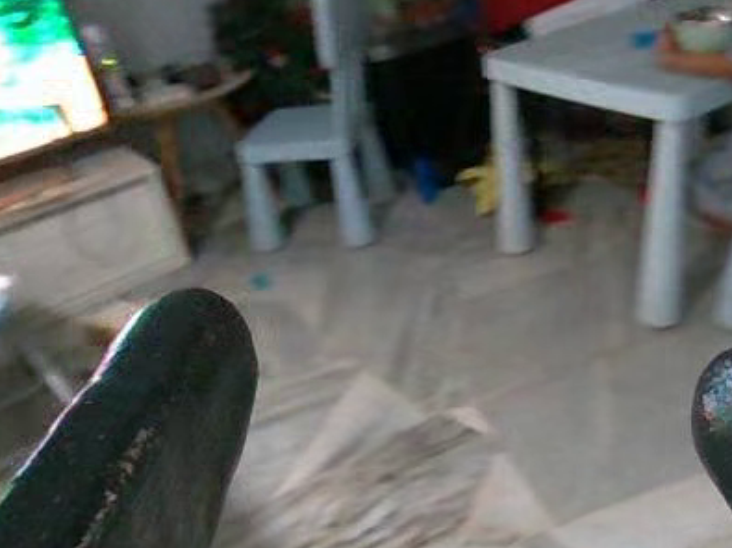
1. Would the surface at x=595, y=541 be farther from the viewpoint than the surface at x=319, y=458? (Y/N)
N.
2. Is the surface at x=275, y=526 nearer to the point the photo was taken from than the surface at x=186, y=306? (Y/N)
N.
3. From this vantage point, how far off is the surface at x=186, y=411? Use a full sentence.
The surface at x=186, y=411 sits 8.0 cm from the camera.
